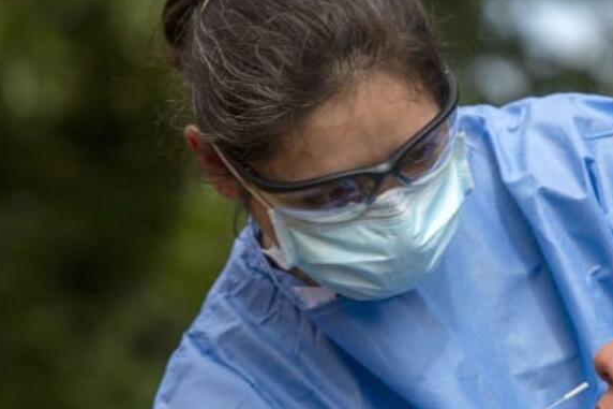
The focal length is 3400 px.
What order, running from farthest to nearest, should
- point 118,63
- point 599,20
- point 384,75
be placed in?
point 599,20, point 118,63, point 384,75

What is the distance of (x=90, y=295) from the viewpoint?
1528 centimetres

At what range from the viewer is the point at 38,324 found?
579 inches

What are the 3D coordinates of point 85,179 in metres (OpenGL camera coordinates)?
(-0.95, 0.11, -14.59)

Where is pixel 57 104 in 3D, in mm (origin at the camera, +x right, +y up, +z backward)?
(-878, 352, -12026)

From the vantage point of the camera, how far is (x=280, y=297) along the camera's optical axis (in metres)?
5.03

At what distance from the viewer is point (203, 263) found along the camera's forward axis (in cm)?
1167

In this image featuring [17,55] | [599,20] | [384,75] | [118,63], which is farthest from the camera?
[599,20]

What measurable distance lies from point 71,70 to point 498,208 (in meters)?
6.57

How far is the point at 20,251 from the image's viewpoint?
1451 centimetres

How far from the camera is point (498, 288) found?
16.3 ft

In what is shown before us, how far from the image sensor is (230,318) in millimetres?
5035

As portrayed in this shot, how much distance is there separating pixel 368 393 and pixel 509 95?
407 inches

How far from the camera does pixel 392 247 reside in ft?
15.5

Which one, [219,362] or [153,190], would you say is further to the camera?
[153,190]

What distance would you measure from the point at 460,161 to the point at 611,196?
230 millimetres

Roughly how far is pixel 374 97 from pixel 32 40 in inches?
220

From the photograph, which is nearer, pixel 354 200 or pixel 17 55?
pixel 354 200

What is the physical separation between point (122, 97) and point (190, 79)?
8.85 m

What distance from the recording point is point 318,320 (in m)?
4.94

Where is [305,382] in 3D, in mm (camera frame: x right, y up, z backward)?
(-1, -258, -4931)

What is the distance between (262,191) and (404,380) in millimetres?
344

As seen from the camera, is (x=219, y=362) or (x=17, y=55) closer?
(x=219, y=362)
